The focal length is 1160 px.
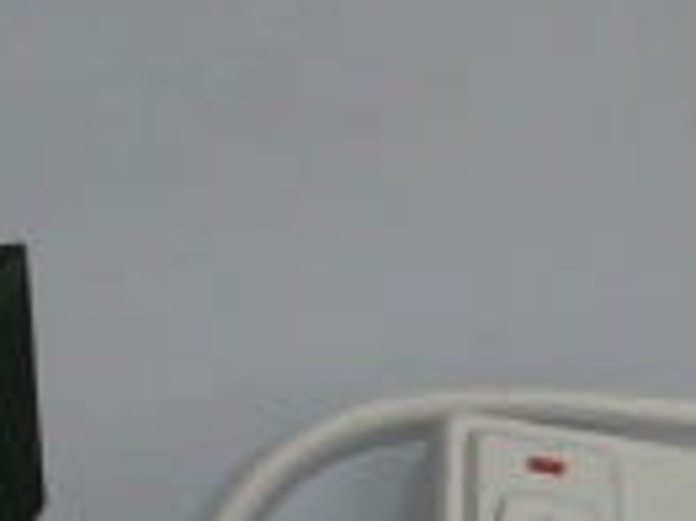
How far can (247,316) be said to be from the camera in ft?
0.838

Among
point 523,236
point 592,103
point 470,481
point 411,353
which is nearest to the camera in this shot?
point 470,481

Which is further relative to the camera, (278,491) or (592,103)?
(592,103)

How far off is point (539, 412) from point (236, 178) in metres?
0.093

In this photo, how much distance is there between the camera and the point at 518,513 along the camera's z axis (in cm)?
20.5

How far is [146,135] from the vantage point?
284 millimetres

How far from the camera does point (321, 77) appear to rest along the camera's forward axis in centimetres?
30.7

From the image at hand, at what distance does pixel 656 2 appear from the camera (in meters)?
0.351

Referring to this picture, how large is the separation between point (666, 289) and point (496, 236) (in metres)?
0.043

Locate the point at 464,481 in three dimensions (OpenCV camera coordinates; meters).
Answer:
(0.021, 0.040, 0.210)

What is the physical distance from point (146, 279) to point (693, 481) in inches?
4.84

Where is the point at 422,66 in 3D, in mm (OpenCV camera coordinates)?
(20, -52, 317)

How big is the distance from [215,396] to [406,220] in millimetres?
69

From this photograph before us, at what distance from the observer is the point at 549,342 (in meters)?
0.265

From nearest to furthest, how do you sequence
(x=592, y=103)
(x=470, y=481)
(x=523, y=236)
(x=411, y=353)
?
1. (x=470, y=481)
2. (x=411, y=353)
3. (x=523, y=236)
4. (x=592, y=103)

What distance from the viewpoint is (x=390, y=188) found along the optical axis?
287mm

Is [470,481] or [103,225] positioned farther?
[103,225]

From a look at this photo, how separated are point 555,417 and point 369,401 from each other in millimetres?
39

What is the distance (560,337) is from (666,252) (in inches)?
1.66

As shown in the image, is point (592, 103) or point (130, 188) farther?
point (592, 103)

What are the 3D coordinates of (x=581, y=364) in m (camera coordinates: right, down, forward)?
(0.053, 0.024, 0.262)

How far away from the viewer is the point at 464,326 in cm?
26.4

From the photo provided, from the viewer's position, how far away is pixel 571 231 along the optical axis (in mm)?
288
